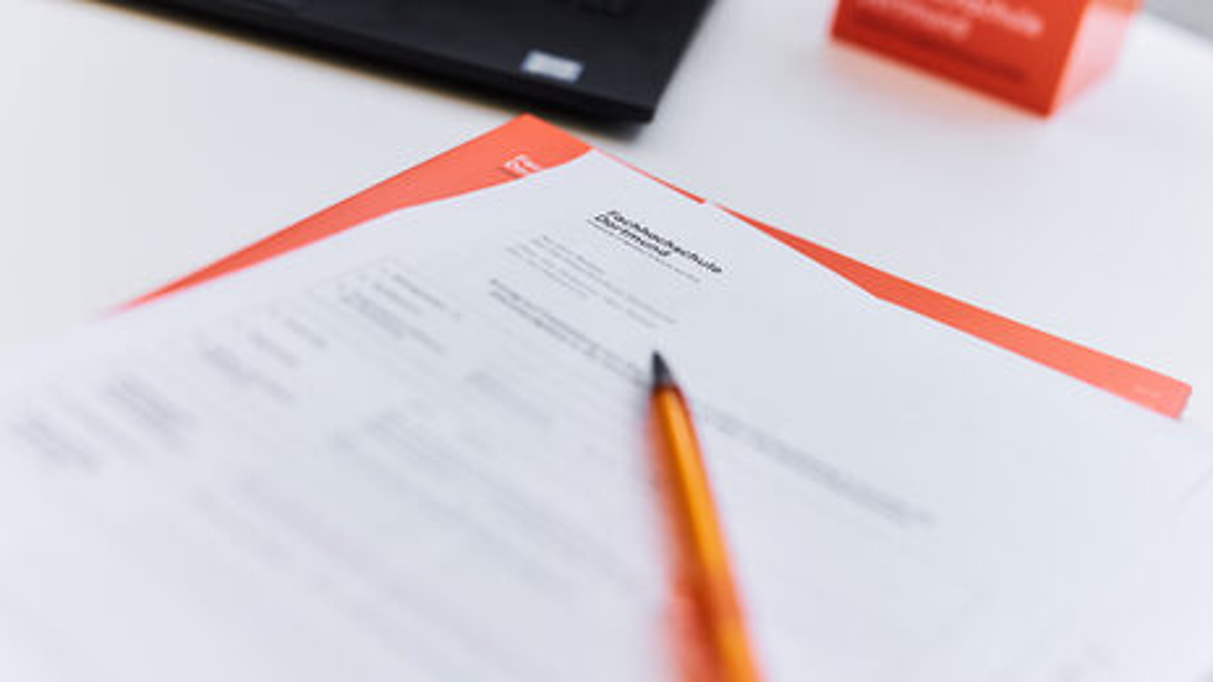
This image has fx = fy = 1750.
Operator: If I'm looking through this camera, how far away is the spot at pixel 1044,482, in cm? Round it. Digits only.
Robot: 38
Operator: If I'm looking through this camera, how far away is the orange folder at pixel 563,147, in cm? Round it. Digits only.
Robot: 47
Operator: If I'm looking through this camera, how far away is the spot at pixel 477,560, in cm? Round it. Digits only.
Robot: 35
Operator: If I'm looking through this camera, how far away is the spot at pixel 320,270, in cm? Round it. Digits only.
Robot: 40
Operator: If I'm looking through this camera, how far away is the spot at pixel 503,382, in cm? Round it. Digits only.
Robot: 38
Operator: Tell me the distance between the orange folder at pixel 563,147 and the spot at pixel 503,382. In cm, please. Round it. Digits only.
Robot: 11
